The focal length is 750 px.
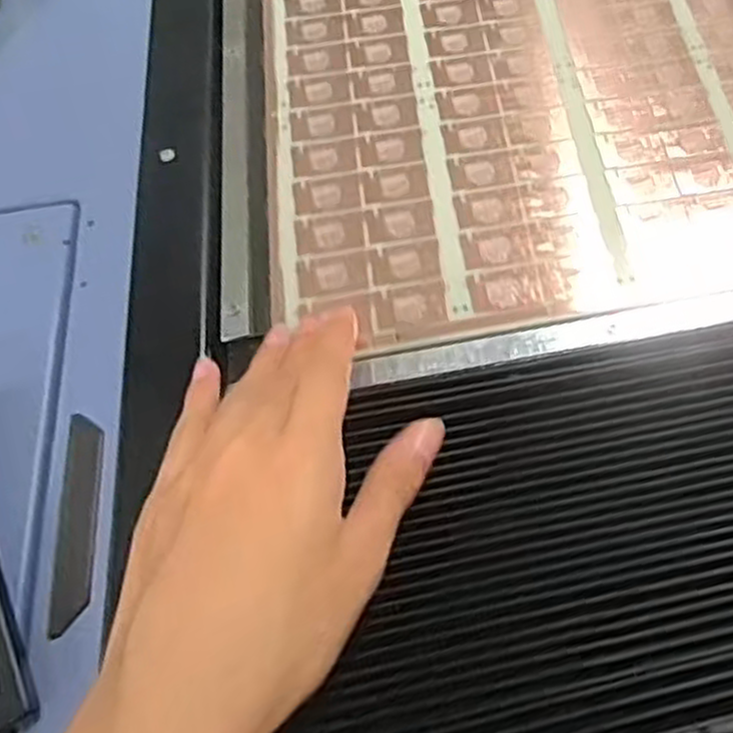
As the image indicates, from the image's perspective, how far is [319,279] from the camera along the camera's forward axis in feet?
1.28

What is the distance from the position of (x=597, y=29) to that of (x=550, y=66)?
0.04 metres

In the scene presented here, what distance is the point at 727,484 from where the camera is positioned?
350 mm

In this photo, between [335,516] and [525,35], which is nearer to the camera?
[335,516]

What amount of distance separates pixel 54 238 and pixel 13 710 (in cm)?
20.7

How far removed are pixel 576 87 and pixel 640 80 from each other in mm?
39

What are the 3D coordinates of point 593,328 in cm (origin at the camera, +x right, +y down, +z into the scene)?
(11.4, -2.0, 36.3)

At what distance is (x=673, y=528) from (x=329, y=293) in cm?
19.9

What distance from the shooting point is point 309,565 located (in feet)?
0.95

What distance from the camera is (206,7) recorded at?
46.3cm

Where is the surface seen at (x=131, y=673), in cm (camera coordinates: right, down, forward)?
(-6.5, 8.6, 27.5)

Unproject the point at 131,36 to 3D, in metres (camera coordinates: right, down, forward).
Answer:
(-0.141, -0.205, 0.465)

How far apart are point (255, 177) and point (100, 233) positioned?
0.08 meters

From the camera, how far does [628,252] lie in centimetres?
36.6

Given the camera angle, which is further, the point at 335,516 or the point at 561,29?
the point at 561,29

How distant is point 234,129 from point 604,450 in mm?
264

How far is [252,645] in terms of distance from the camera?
0.28 meters

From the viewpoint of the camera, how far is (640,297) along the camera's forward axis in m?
0.36

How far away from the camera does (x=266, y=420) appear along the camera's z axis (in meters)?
0.31

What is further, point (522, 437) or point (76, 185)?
point (76, 185)

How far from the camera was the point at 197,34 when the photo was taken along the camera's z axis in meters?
0.46

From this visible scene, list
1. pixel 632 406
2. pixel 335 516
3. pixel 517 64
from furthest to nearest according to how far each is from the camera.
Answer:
1. pixel 517 64
2. pixel 632 406
3. pixel 335 516

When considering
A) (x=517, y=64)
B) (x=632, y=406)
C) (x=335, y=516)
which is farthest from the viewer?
(x=517, y=64)
